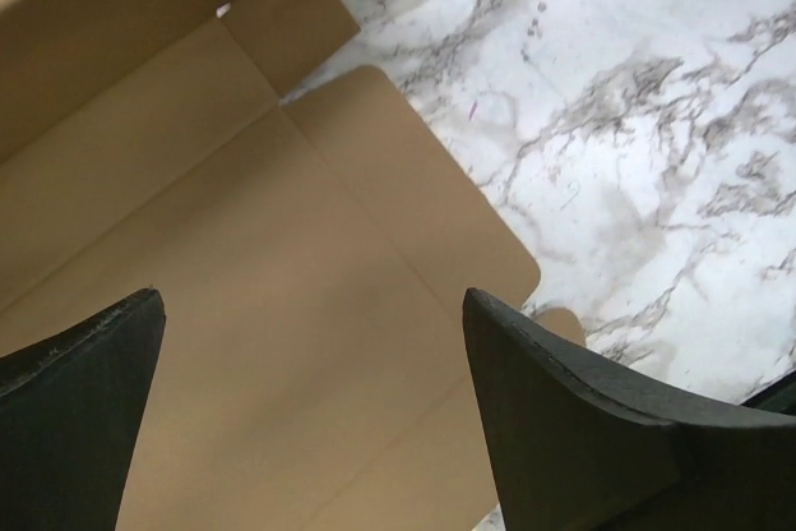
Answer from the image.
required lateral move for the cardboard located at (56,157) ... Left
